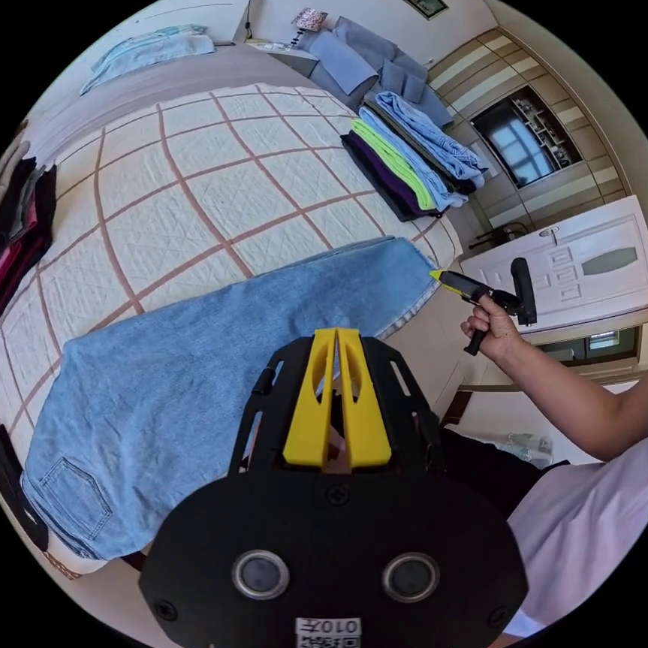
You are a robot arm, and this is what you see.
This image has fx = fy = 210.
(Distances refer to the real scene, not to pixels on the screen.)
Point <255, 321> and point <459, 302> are two hundred thirty-four centimetres apart.
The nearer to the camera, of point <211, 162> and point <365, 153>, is point <211, 162>.
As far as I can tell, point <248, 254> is forty-one centimetres from the camera.
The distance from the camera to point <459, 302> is two hundred three centimetres.
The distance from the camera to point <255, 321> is thirty-six centimetres.
